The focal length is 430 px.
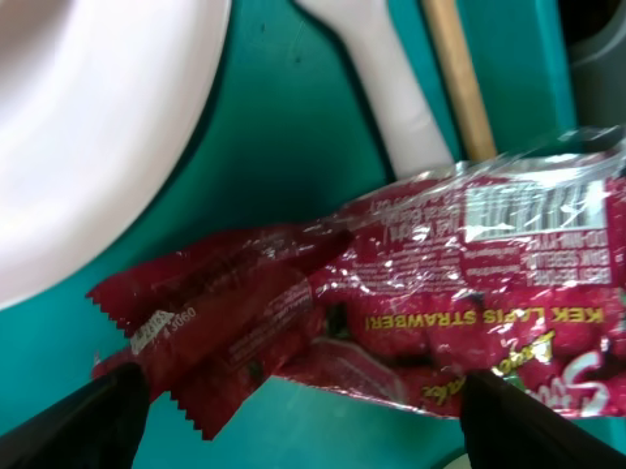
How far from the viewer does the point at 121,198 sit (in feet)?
0.34

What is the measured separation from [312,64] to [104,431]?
97 mm

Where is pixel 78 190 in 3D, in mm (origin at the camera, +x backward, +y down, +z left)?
(-109, -11, 61)

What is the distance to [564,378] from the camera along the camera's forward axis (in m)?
0.10

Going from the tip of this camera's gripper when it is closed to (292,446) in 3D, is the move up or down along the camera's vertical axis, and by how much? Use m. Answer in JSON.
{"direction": "down", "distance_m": 0.040}

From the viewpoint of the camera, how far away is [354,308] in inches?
4.21

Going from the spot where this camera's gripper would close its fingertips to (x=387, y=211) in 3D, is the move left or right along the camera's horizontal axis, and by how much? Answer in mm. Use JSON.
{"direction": "right", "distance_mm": 21}

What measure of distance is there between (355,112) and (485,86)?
3.5 centimetres

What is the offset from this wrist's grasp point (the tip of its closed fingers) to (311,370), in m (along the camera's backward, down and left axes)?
(-0.013, 0.001, -0.002)

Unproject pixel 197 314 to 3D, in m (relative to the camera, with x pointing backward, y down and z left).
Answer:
(-0.096, 0.018, 0.026)

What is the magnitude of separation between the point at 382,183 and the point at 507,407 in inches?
2.65

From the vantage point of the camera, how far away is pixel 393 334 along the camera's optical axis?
4.12 inches

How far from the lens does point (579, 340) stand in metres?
0.10

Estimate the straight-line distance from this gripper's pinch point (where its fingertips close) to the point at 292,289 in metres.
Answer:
0.02

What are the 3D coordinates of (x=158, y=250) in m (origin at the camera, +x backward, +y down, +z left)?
(-0.125, 0.005, 0.046)

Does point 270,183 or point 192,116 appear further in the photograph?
point 270,183

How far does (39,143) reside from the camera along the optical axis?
0.354 feet

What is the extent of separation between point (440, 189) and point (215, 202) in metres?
0.06

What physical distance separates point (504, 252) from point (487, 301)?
0.040 ft

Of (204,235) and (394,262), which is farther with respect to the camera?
(204,235)

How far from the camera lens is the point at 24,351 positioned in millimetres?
131

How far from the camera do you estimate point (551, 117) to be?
10.9cm

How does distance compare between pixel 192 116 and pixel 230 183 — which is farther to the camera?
pixel 230 183

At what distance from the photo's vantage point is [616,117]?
0.10 meters
